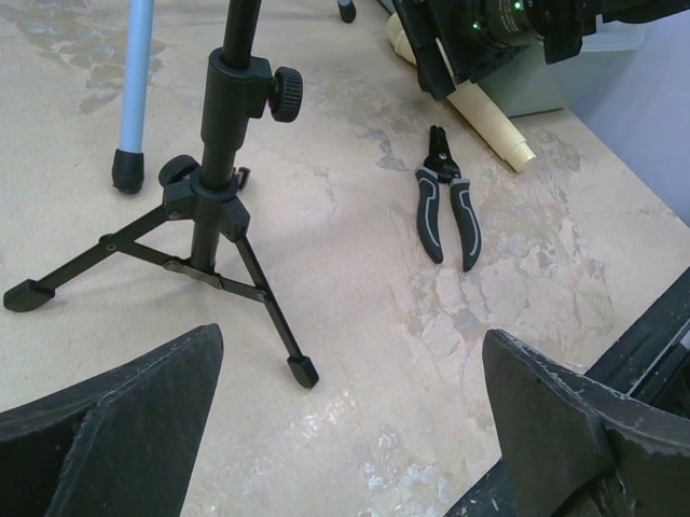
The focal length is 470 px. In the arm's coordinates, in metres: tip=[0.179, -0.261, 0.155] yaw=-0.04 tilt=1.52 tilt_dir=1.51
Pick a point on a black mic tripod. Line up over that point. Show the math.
Black mic tripod: at (208, 205)
Spot straight below the gripper: (267, 461)
Error right in the image ≈ -0.059 m
Error up in the image ≈ 0.088 m
Image right, in the arm's axes = (cos(yaw), sin(yaw)) = (cos(-0.04), sin(-0.04)) = (0.999, -0.040)
Image up, in the arm's axes = (-sin(yaw), cos(yaw)) = (0.040, 0.999)
Move = error right × image right + error up × image up = -0.059 × (0.999, -0.040) + 0.088 × (0.040, 0.999) = (-0.055, 0.090) m
Target = tip + move = (0.179, -0.261) + (-0.055, 0.090) = (0.124, -0.171) m
Distance to move = √((-0.055)² + 0.090²) = 0.105 m
Already lined up (within 0.02 m)? 0.105 ≥ 0.02, so no
